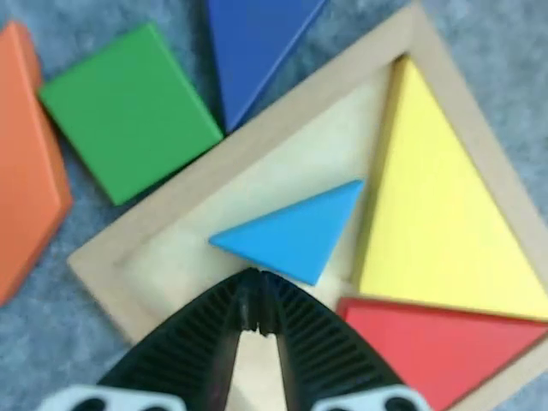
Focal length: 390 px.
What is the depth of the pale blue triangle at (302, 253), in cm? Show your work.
Physical span ≈ 2.4 cm
Endpoints: (285, 207), (314, 283)
Apparent span = √((314 − 285)² + (283 − 207)²) = 81 px
Distance = focal length × physical span ÷ apparent span = 390 × 2.4 ÷ 81 = 11.6 cm
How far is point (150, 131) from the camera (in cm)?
10.0
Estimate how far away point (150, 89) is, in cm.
9.8
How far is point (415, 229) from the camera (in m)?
0.11
